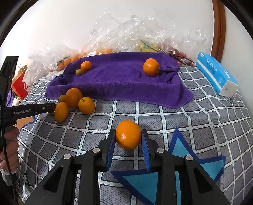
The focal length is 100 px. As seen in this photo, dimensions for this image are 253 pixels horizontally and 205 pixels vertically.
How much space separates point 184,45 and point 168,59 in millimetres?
162

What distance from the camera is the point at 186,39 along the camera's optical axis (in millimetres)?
298

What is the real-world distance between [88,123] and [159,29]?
0.389 metres

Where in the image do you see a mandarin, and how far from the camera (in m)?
(128, 134), 0.101 m

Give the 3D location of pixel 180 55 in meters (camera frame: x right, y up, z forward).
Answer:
(0.198, 0.198, 0.292)

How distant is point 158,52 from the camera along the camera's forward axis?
28.4cm

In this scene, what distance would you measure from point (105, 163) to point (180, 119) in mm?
130

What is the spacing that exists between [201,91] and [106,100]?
22.1 cm

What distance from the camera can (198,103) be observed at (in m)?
0.165

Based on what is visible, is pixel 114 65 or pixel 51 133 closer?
pixel 51 133

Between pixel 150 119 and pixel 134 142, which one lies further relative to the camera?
pixel 150 119

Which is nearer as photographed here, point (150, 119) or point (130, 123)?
point (130, 123)

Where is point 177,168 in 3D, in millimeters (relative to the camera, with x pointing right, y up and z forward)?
(39, -48, 59)

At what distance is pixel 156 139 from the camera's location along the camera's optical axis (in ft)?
0.426

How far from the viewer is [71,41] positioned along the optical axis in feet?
1.277

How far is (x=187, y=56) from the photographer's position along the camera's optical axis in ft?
0.974

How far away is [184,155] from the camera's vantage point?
10.5 cm

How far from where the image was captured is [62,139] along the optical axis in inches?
5.35
